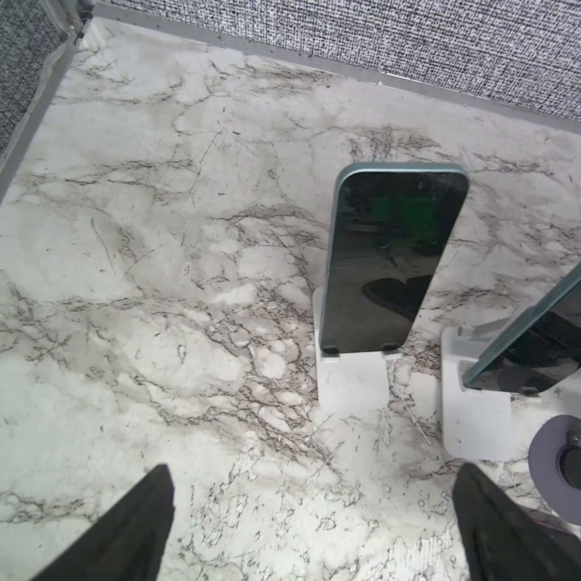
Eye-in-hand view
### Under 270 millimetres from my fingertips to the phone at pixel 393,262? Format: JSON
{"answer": true}

